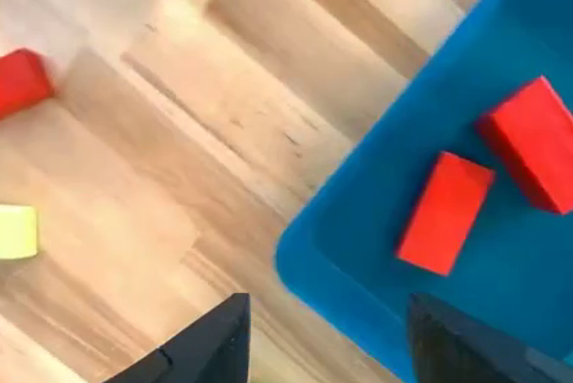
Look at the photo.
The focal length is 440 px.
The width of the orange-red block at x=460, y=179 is 3.0 cm.
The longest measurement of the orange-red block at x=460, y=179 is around 5.9 cm.
